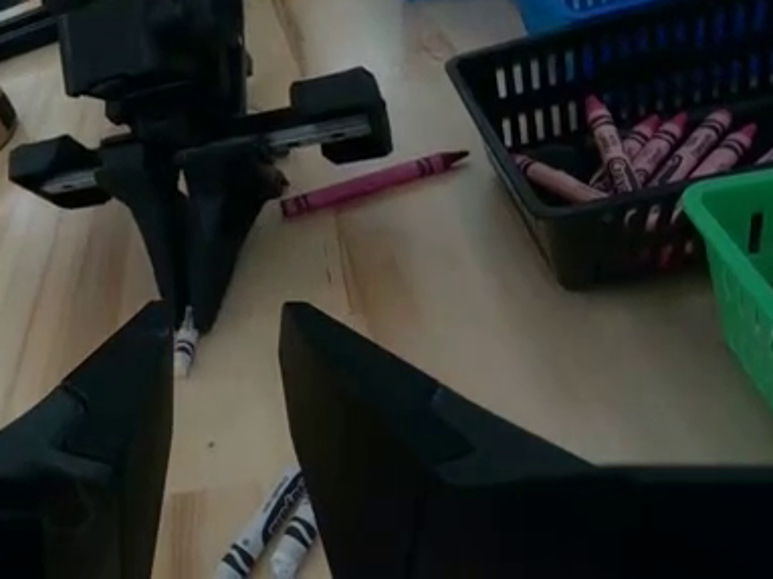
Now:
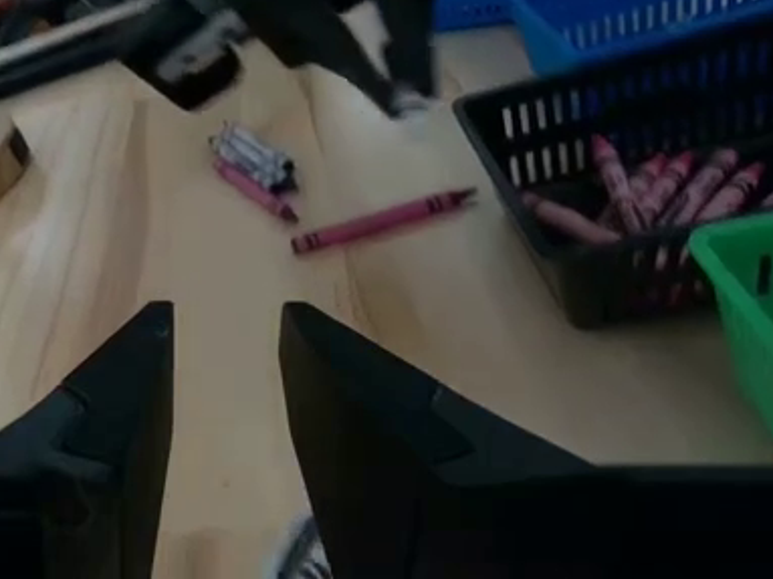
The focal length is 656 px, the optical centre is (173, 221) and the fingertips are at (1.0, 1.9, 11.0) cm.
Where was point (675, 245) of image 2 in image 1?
[667, 203]
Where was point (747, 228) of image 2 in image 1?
[741, 184]
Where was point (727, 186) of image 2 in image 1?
[720, 147]
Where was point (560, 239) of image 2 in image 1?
[552, 199]
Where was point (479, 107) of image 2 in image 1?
[473, 68]
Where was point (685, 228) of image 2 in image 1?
[678, 185]
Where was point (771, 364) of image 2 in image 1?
[764, 324]
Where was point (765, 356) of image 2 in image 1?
[758, 316]
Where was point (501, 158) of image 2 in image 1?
[494, 119]
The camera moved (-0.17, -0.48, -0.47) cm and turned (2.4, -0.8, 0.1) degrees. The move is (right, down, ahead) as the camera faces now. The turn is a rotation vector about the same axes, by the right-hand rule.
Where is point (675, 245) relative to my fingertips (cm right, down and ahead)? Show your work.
In image 1: (667, 203)
Lens distortion: small
Without the rotation = (667, 203) rotated by (-2.4, 0.8, -0.1) degrees = (681, 230)
Shift in y = 230 - 245 = -15 px
Pixels from centre = 230 - 221 = 9 px
Depth = (focal length * move down - pixels from centre * move ahead) / shift = (656 * (-0.48) - 9 * (-0.47)) / (-15) = (-314.88 - (-4.23)) / (-15) = -310.65 / (-15) = 20.7 cm
Right of the camera ~ 16.0 cm
Down from the camera ~ 0.7 cm
Offset = (right, down, depth) - fingertips = (16.0, 0.7, 20.7) - (1.0, 1.9, 11.0) = (15.0, -1.2, 9.7) cm
Is that point where the fingertips would close? no
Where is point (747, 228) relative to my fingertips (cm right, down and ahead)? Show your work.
In image 1: (741, 184)
Lens distortion: small, but there's too little parallax to triangulate reliably
Depth by eye ~ 18.1 cm
Right of the camera ~ 16.1 cm
Down from the camera ~ 0.2 cm
Offset = (right, down, depth) - fingertips = (16.1, 0.2, 18.1) - (1.0, 1.9, 11.0) = (15.1, -1.7, 7.1) cm
Is that point where the fingertips would close? no
